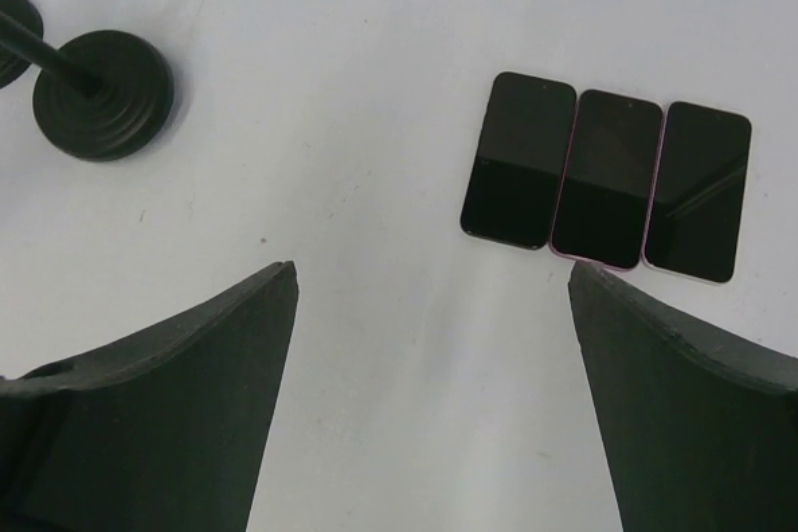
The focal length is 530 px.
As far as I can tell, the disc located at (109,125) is 43 cm from the camera.
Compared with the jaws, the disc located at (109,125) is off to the left.
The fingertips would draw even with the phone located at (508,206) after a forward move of 19 cm.
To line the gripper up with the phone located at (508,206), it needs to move 6 cm right.
